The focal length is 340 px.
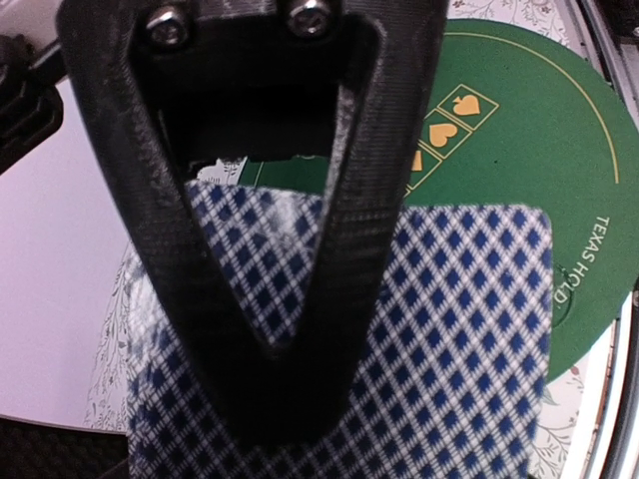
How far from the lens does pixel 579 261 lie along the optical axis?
215mm

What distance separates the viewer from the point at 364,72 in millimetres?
48

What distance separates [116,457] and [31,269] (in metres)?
0.337

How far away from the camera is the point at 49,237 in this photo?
1.511 feet

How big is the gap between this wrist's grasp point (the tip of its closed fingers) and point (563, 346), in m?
0.218

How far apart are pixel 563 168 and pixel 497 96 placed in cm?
10.9

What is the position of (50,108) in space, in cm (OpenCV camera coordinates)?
(-7.0, -3.3, 6.6)

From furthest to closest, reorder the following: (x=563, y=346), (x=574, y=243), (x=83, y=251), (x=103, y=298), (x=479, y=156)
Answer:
(x=103, y=298) > (x=83, y=251) > (x=479, y=156) > (x=574, y=243) > (x=563, y=346)

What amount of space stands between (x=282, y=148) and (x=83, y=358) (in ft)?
2.173

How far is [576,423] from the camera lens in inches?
6.89

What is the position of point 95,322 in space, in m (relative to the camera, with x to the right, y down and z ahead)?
(-0.417, 0.165, 0.534)

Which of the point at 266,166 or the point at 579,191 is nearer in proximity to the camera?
the point at 579,191

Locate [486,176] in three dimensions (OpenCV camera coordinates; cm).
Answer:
(15.7, -5.5, 28.4)

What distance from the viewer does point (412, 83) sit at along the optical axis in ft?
0.152

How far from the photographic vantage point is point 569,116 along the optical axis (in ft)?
0.833

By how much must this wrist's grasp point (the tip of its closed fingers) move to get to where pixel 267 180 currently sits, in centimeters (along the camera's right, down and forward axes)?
(-6.5, -12.3, 34.1)

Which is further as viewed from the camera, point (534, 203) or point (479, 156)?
point (479, 156)

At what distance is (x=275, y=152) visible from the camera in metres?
0.075

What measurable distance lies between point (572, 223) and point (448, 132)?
0.154m

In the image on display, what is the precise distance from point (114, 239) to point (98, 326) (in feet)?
0.563

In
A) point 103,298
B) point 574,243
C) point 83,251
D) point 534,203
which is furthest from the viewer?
point 103,298

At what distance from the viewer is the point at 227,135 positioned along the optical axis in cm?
7.0

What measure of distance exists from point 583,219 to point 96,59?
314 millimetres

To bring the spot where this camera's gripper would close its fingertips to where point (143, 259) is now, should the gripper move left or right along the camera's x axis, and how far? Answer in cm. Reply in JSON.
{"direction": "left", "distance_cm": 2.4}

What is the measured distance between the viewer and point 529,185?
259mm

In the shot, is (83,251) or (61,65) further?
(83,251)

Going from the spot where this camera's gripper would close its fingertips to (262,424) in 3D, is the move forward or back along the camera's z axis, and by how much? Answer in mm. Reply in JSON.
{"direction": "back", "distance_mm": 47}
